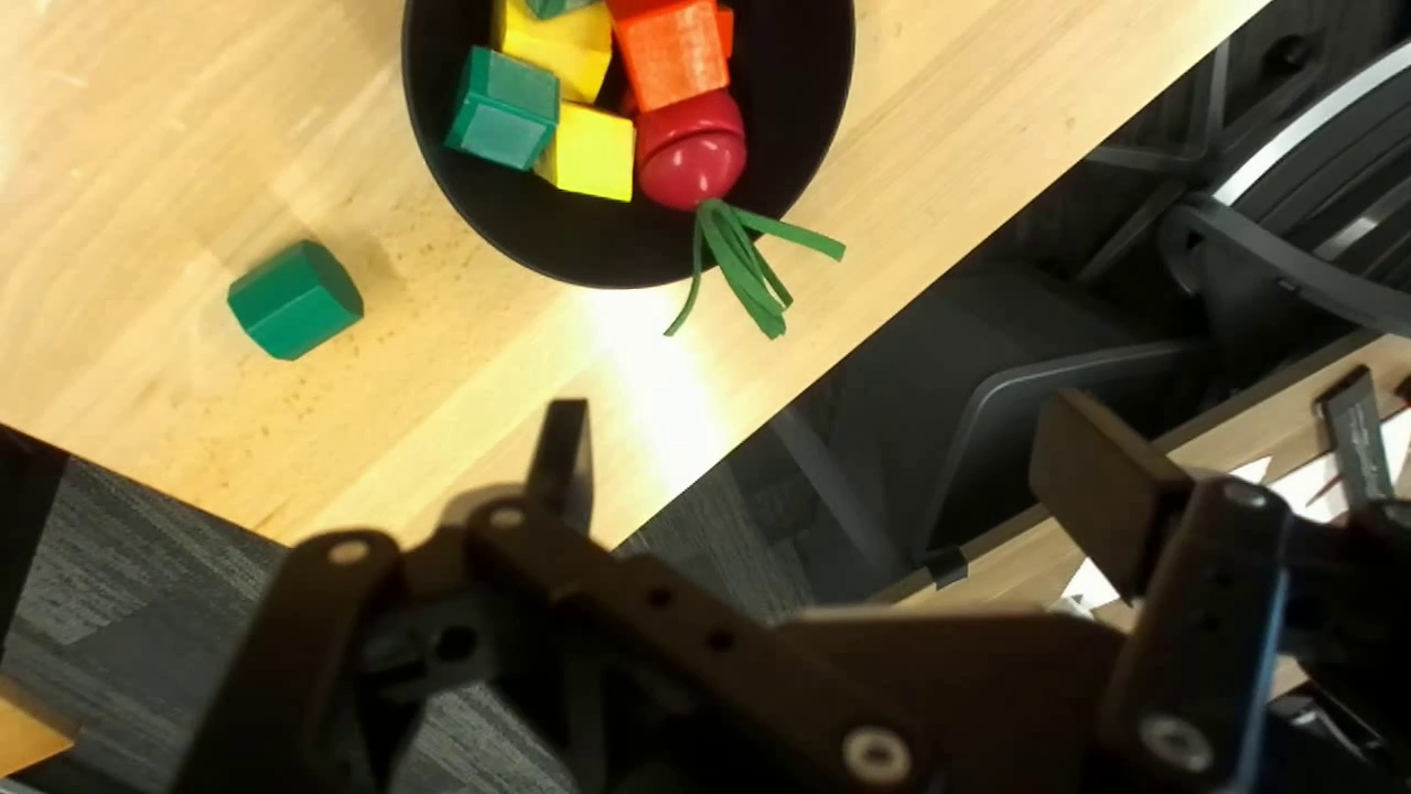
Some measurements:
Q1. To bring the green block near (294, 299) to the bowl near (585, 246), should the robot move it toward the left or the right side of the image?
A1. right

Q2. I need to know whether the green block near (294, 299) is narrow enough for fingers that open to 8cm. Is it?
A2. Yes.

